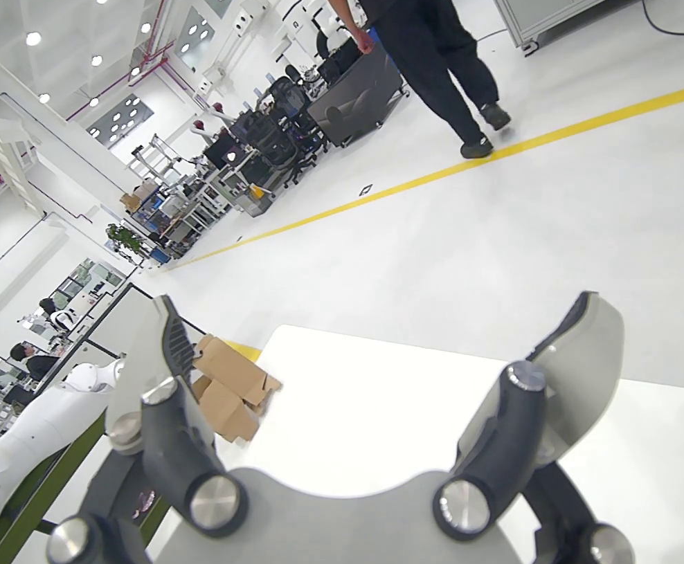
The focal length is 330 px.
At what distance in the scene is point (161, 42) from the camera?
6.17m

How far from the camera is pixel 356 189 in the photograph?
278.2 cm

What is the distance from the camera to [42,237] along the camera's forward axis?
500.1 cm

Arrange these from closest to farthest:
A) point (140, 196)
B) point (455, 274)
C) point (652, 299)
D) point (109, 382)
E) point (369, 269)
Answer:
1. point (109, 382)
2. point (652, 299)
3. point (455, 274)
4. point (369, 269)
5. point (140, 196)

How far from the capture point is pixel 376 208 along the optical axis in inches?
94.32

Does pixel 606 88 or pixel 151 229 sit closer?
pixel 606 88

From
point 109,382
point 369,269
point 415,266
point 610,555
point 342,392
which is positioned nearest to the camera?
point 610,555

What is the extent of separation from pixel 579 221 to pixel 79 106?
27.059 feet

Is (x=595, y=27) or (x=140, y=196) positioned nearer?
(x=595, y=27)

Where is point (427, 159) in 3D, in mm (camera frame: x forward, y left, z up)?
(2336, -621, 910)

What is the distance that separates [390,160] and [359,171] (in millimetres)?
356

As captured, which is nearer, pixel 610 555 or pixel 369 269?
pixel 610 555

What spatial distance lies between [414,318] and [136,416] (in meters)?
1.45

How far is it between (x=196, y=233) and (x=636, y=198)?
4.96m

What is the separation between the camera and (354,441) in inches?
19.84

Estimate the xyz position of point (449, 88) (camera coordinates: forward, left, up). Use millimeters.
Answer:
(1653, -569, 1039)

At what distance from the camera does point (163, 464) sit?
0.07 m

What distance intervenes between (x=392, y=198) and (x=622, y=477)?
2.21 meters

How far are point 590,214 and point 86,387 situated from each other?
5.363ft

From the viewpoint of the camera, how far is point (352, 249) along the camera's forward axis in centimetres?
224.4

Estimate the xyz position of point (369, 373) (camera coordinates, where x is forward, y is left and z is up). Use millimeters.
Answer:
(569, -46, -155)

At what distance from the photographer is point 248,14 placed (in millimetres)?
4899

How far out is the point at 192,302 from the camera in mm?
3372
